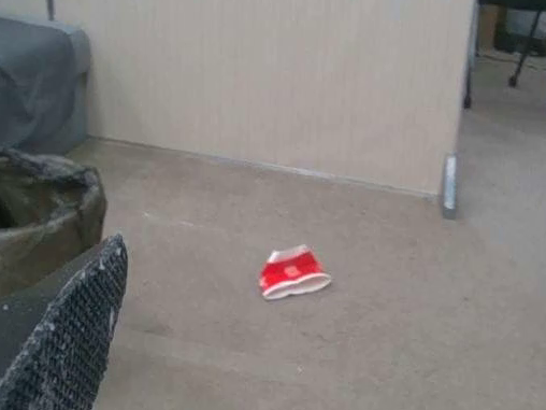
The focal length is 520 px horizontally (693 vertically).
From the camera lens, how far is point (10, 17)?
70.09 inches

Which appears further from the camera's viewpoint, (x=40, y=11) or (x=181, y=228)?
(x=40, y=11)

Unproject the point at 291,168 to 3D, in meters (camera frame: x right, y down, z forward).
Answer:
(0.067, -0.087, 1.721)

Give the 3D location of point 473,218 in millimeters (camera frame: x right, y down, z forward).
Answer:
(592, 32, 1510)

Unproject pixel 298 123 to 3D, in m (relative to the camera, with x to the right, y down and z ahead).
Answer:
(0.085, -0.192, 1.675)

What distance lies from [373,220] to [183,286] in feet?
1.899

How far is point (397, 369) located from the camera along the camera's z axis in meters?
0.962

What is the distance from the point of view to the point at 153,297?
1.095 metres

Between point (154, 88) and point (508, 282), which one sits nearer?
point (508, 282)

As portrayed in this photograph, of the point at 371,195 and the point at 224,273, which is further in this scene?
the point at 371,195

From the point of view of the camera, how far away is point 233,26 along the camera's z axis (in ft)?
5.364

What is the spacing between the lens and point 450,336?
3.463 ft

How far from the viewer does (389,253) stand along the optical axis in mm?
1311

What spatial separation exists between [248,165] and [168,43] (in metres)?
0.384

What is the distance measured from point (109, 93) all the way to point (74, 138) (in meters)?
0.160

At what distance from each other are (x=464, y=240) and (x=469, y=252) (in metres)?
0.058

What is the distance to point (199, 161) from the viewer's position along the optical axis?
1682 millimetres

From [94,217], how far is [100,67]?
1.064 m

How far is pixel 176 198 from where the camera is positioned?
1.471 metres

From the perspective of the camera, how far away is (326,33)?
5.181 feet

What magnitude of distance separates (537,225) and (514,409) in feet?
2.436
